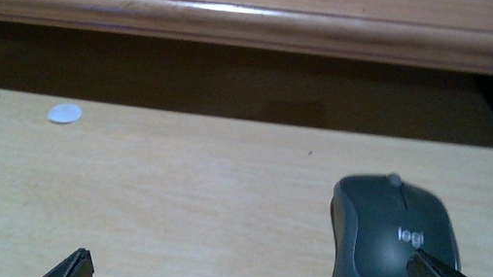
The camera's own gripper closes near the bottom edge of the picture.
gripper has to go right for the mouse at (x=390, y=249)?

Yes

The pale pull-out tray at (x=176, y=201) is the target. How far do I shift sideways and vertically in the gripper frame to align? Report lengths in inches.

Left by 1.2 inches / down by 2.4 inches

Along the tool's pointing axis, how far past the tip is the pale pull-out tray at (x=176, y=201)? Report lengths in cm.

12.0 centimeters

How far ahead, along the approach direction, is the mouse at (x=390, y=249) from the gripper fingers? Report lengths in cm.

5.7 centimeters

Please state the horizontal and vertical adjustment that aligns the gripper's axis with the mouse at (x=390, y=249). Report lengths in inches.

Right by 2.7 inches / down by 1.7 inches

